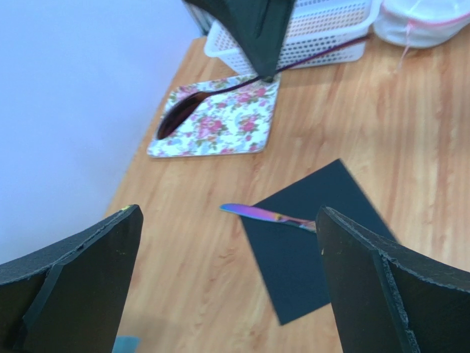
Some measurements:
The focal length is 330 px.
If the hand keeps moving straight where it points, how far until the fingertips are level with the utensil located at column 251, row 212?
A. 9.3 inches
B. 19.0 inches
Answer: A.
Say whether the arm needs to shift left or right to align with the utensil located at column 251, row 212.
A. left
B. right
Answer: B.
